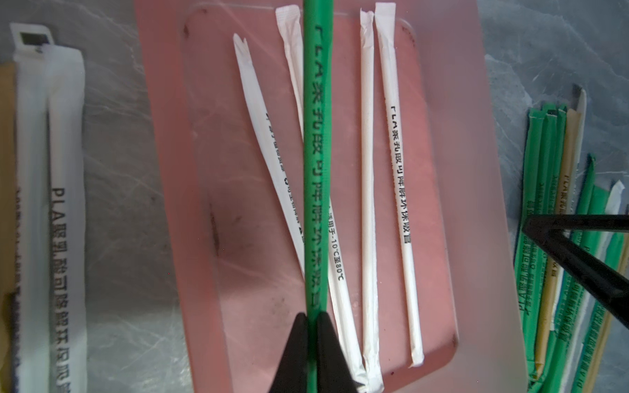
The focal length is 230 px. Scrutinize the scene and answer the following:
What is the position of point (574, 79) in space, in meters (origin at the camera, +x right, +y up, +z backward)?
(0.276, 0.117, -0.246)

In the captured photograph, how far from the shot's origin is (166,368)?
0.127m

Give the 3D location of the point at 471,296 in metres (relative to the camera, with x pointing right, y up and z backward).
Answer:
(0.116, -0.069, -0.174)

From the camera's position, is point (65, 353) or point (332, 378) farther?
point (65, 353)

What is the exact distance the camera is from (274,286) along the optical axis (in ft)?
0.466

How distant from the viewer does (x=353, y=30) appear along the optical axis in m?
0.160

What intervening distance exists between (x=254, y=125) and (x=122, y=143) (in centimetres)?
6.8

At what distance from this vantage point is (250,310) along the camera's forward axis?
0.138 meters

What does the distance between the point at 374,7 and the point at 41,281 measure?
241mm

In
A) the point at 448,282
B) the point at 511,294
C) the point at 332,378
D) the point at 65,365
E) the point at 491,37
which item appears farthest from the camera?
the point at 491,37

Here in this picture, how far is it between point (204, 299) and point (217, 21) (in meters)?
0.150

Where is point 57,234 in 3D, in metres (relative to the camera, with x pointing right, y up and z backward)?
(-0.125, -0.017, -0.114)

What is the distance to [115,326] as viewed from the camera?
0.121m

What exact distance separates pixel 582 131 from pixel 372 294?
0.915 ft

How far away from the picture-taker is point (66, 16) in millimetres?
116

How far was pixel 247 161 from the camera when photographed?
0.455 feet

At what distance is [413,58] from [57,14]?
0.214 m

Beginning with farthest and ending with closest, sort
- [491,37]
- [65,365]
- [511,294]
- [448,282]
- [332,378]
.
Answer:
[491,37], [448,282], [511,294], [65,365], [332,378]

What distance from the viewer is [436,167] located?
0.183m

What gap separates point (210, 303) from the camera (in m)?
0.133

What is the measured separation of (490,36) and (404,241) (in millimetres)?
195

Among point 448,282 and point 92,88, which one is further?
point 448,282

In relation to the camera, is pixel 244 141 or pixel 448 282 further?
pixel 448 282
